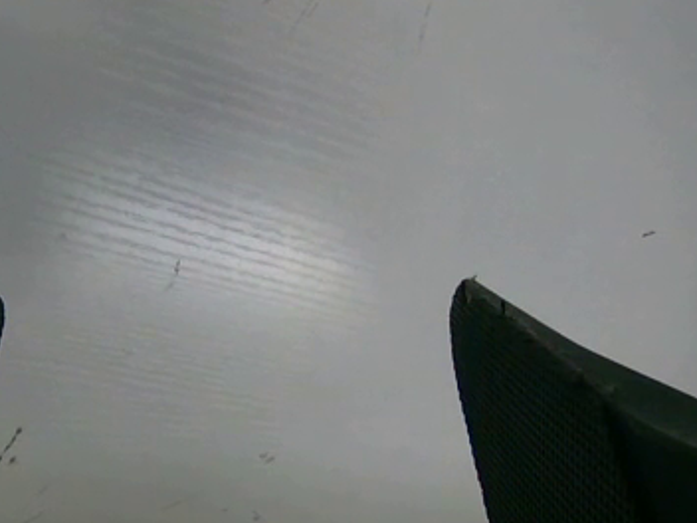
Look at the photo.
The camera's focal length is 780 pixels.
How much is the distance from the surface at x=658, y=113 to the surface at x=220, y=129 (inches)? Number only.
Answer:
8.3
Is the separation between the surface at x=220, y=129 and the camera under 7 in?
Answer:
no
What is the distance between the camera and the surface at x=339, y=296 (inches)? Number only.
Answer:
12.8
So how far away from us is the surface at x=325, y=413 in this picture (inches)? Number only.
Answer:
14.3
